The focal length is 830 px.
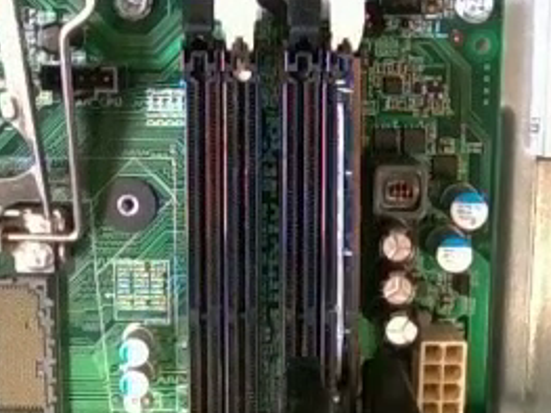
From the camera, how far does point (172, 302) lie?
18.4 centimetres

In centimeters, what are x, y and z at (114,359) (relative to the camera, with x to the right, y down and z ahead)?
(-3.6, 3.4, 18.7)

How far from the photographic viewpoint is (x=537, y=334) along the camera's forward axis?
0.200 metres

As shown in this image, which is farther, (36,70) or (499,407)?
(499,407)

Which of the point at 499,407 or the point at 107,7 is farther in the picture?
the point at 499,407

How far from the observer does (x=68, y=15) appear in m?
0.168

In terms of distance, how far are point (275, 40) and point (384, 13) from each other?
2.6 centimetres

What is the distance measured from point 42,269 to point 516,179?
0.109 m

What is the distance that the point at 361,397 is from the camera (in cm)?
16.8

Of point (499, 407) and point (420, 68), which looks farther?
point (499, 407)

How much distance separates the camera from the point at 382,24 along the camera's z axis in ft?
0.568

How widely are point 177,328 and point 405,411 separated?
61mm

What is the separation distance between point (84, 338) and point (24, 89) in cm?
6.0

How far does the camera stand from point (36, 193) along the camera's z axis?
17.3 cm

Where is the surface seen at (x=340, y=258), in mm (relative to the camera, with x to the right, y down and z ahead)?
(13, 10, 163)

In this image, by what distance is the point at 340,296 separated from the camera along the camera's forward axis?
16.5cm

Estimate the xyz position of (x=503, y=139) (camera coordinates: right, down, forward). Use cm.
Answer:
(5.2, -1.5, 18.8)

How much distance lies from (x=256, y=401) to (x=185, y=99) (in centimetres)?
6.5

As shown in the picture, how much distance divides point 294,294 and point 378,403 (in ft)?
0.092

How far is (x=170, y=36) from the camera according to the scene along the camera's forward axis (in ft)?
0.569

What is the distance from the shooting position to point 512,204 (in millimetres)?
192
